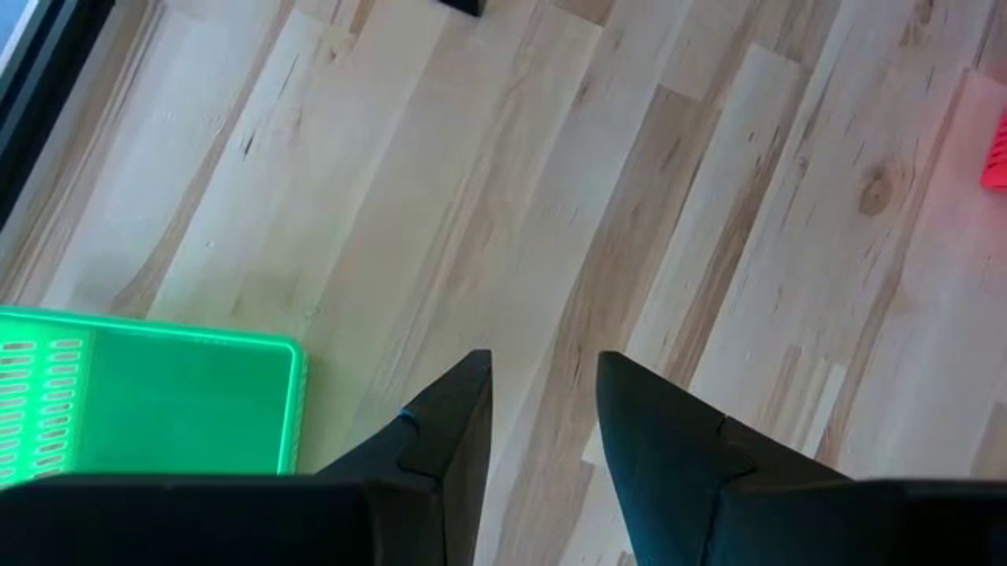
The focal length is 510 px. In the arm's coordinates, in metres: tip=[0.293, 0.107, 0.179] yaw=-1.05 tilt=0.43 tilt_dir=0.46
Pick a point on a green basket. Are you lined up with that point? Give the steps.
Green basket: pixel (137, 398)
Spot straight below the gripper: (515, 346)
Error right in the image ~ -0.219 m
Error up in the image ~ -0.030 m
Image right, in the arm's axes = (cos(yaw), sin(yaw)) = (cos(-1.05), sin(-1.05)) = (0.498, -0.867)
Image up, in the arm's axes = (-sin(yaw), cos(yaw)) = (0.867, 0.498)
Move = error right * image right + error up * image up = -0.219 * (0.498, -0.867) + (-0.030) * (0.867, 0.498) = (-0.135, 0.175) m
Goal = tip + move = (0.293, 0.107) + (-0.135, 0.175) = (0.158, 0.282) m
Distance to move = sqrt((-0.135)**2 + 0.175**2) = 0.221 m
Lined up (within 0.02 m)? 0.221 >= 0.02, so no
